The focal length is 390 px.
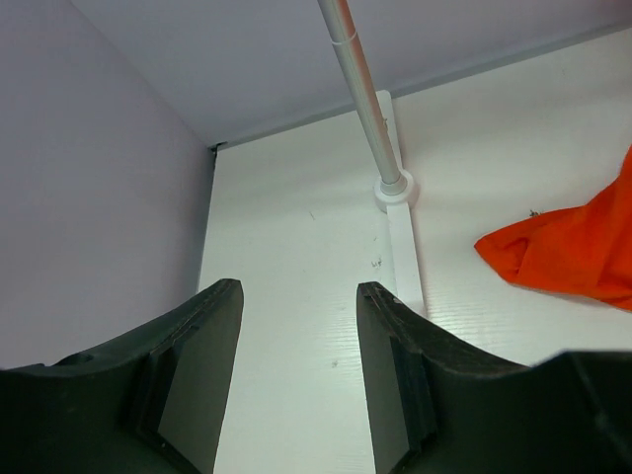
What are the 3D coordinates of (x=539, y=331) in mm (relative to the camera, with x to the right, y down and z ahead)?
(236, 92, 397)

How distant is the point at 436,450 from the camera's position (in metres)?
0.062

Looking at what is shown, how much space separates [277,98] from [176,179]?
22.3cm

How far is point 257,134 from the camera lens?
2.364 ft

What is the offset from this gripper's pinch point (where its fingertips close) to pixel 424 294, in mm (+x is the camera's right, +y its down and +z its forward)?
(139, 45, 311)

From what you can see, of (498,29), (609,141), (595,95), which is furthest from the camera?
(498,29)

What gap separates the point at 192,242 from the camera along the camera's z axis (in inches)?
26.06

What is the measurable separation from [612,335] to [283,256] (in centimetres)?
39.3

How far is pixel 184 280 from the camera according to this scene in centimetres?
62.7

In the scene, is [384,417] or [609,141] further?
[609,141]

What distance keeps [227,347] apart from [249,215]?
518mm

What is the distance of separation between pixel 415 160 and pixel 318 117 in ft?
0.702

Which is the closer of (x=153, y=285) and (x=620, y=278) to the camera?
(x=620, y=278)

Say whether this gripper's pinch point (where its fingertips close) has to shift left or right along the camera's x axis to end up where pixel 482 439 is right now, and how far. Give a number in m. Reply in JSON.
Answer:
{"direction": "right", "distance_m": 0.027}

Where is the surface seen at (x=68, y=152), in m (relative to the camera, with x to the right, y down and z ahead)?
(-0.300, -0.111, 0.470)

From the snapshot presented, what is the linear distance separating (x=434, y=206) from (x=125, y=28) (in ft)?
1.656

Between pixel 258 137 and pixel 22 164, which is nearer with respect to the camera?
pixel 22 164

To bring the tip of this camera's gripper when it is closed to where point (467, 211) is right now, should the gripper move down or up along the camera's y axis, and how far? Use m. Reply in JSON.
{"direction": "up", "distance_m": 0.057}

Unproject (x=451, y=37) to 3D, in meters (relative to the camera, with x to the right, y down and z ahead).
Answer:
(0.207, -0.305, 0.565)

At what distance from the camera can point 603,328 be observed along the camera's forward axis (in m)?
0.377

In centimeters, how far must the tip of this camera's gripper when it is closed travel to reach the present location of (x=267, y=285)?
41.2

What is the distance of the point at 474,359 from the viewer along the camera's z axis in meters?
0.072

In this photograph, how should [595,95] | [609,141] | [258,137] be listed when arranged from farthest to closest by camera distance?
[258,137]
[595,95]
[609,141]

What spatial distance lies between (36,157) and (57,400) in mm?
488

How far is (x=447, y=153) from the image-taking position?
1.760ft

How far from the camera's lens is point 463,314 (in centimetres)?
43.4

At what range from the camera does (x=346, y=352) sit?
46.7cm
